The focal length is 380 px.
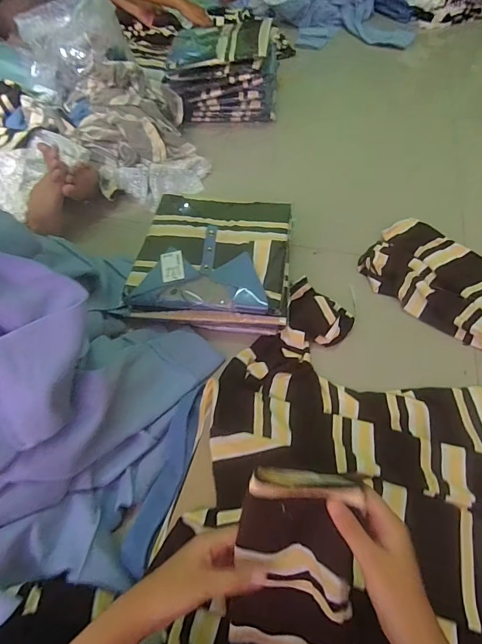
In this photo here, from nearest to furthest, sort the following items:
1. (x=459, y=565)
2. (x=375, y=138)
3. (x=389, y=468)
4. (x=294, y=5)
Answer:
(x=459, y=565), (x=389, y=468), (x=375, y=138), (x=294, y=5)

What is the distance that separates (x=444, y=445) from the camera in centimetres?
51.7

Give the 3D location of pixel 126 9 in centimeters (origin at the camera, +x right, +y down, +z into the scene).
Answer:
(-42.8, -116.6, 141.0)

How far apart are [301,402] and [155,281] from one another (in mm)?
309

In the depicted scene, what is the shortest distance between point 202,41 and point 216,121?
0.210 m

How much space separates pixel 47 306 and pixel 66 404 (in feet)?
0.380

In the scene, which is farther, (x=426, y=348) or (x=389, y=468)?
(x=426, y=348)

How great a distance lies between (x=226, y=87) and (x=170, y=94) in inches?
5.78

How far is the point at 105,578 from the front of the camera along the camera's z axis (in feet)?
1.514

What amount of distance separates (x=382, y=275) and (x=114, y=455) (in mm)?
539

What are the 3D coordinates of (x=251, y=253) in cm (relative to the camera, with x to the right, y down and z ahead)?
(2.0, -11.9, 66.4)

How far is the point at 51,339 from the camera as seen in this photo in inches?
16.90

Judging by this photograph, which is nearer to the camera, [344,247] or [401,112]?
[344,247]

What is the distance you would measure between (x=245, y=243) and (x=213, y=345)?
0.188 metres

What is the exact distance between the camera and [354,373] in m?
0.608

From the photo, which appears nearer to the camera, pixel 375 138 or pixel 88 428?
pixel 88 428

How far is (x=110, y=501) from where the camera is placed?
51.4 centimetres

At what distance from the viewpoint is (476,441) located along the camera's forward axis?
1.710 ft

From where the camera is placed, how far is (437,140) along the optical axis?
38.89 inches

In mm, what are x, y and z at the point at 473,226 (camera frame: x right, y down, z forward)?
(485, -200, 772)

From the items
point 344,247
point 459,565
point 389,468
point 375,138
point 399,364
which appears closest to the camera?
point 459,565

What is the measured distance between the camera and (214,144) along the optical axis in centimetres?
101.3

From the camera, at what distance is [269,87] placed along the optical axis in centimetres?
98.3
